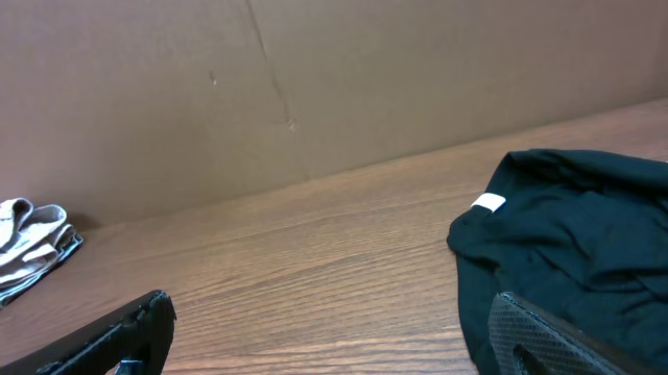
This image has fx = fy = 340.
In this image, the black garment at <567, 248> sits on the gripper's right.
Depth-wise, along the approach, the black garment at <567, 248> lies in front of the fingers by 172 millimetres.
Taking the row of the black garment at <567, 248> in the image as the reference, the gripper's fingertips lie below it.
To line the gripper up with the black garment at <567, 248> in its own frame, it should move 203 millimetres to the right and 99 millimetres down.
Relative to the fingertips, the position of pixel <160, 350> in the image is lower.
